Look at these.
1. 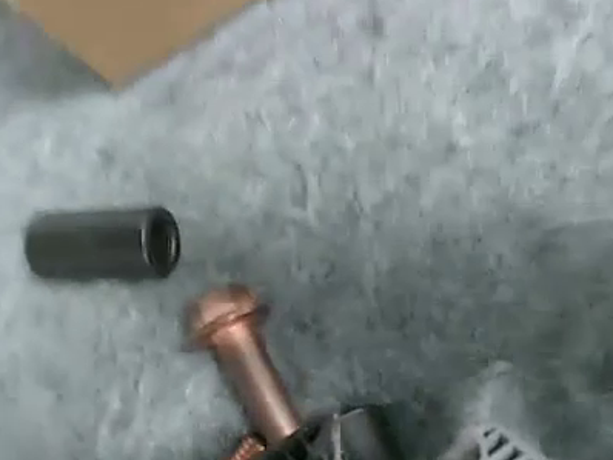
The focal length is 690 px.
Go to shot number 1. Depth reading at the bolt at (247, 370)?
Approximately 16.1 centimeters.

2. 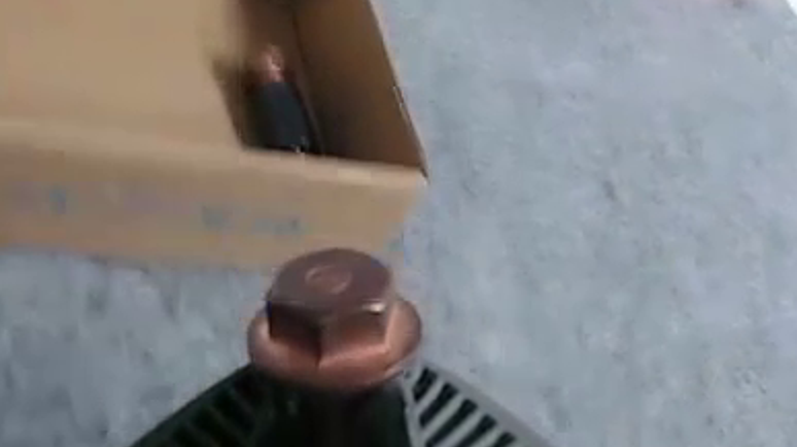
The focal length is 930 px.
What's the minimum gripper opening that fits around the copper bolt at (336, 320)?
Approximately 2.0 centimeters.

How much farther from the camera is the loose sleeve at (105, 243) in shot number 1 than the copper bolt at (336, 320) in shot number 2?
5.3 centimeters.

